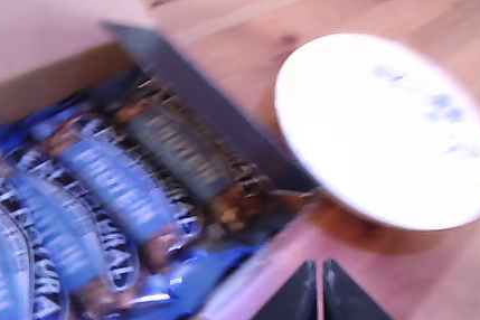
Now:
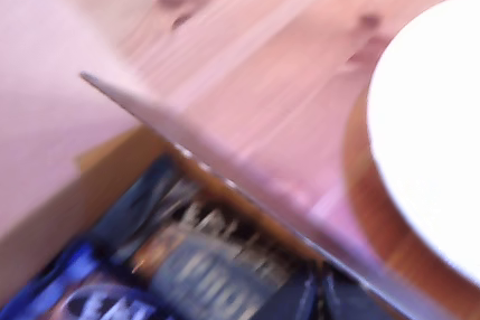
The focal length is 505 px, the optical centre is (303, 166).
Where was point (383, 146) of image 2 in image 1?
[284, 99]
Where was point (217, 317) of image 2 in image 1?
[167, 149]
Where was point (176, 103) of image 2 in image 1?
hidden
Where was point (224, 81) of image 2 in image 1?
[182, 48]
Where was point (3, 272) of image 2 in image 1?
[47, 86]
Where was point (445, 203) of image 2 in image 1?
[317, 149]
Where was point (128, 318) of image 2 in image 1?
[112, 138]
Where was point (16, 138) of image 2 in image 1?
[75, 11]
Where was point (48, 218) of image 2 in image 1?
[81, 63]
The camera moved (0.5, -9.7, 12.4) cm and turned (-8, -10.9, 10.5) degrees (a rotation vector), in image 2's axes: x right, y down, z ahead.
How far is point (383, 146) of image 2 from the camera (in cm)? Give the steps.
In image 1: (284, 99)
Lens distortion: small
With the camera's turn undone = (284, 99) rotated by (8, 10.9, -10.5) degrees = (362, 20)
Parallax in y = 20 − 146 = -126 px
Pixels from centre = 20 − 166 = -146 px
Depth = (focal length × move down − pixels from centre × move ahead) ÷ parallax = (505 × (-9.7) − (-146) × 12.4) ÷ (-126) = (-4898.5 − (-1810.4)) ÷ (-126) = -3088.1 ÷ (-126) = 24.5 cm
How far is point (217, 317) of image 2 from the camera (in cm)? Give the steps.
In image 1: (167, 149)
Lens distortion: small
With the camera's turn undone = (167, 149) rotated by (8, 10.9, -10.5) degrees = (258, 96)
Parallax in y = 96 − 317 = -221 px
Pixels from centre = 96 − 166 = -70 px
Depth = (focal length × move down − pixels from centre × move ahead) ÷ parallax = (505 × (-9.7) − (-70) × 12.4) ÷ (-221) = (-4898.5 − (-868)) ÷ (-221) = -4030.5 ÷ (-221) = 18.2 cm
